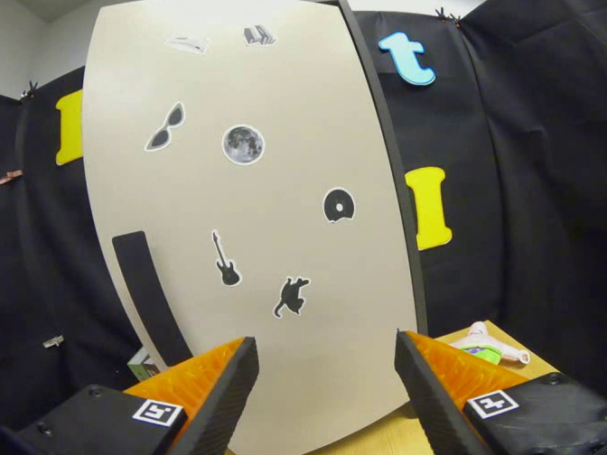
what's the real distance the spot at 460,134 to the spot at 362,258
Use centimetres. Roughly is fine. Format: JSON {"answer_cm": 91}
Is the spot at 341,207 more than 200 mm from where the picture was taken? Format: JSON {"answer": true}
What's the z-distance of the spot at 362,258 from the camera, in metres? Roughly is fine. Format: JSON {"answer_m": 0.34}
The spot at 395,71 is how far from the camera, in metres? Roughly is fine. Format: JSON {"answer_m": 0.90}
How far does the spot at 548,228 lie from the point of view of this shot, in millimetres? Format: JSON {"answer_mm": 783}
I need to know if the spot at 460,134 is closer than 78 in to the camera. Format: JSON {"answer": true}
